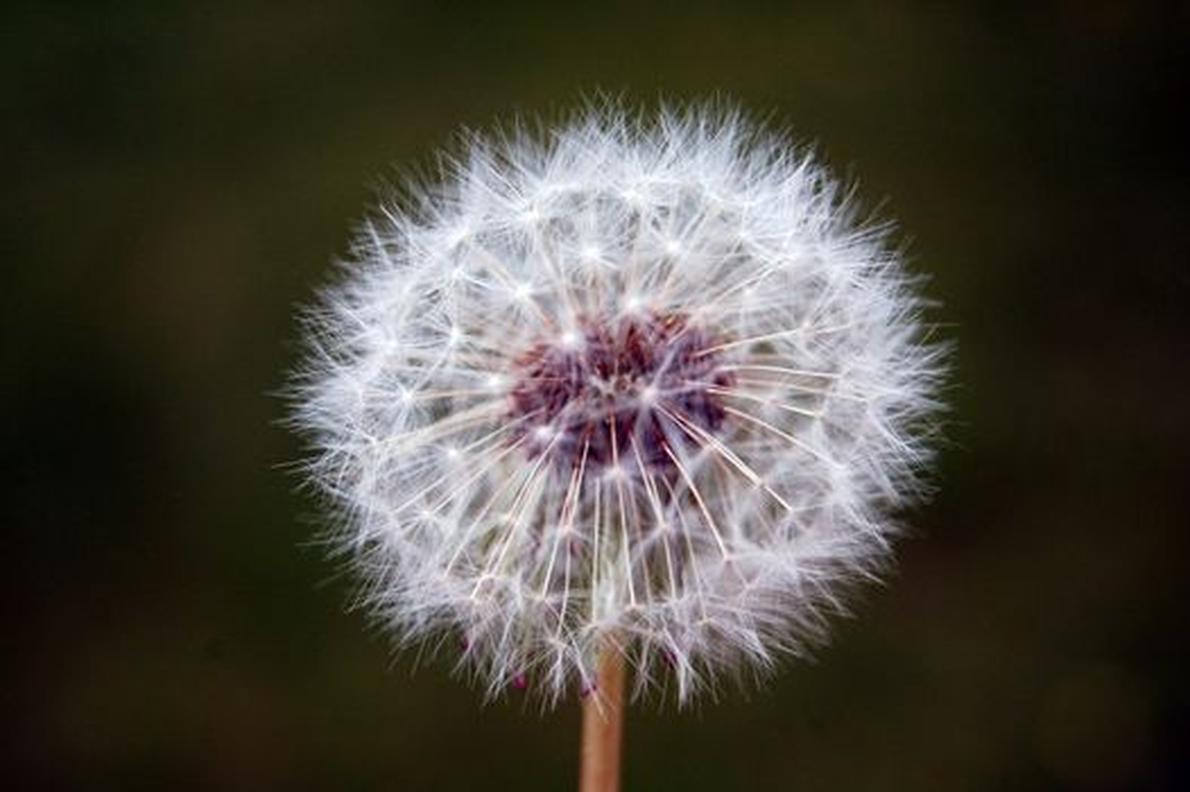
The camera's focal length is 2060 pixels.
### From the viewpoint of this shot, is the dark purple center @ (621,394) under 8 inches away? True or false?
True

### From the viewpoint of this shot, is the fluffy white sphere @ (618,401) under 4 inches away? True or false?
False

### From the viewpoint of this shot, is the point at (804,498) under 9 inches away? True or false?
True

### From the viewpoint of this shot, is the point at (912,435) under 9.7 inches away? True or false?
True

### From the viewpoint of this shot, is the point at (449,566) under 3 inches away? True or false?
False

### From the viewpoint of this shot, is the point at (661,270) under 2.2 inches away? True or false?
False

